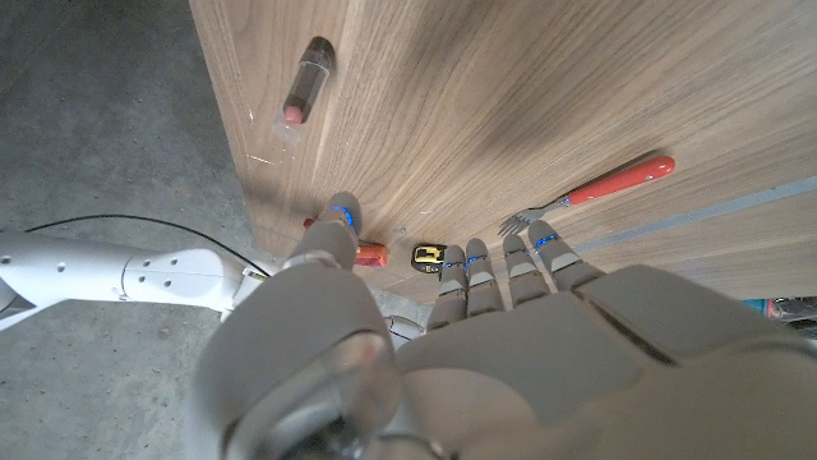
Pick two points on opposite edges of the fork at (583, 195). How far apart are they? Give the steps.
Actual size ≈ 18.0 cm
Endpoints: (501, 228), (672, 161)
Size in the image = sqrt((672 - 501)^2 + (228 - 161)^2) = 184 px
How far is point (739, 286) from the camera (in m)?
0.387
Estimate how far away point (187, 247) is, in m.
0.757
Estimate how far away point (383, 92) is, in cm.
23.5
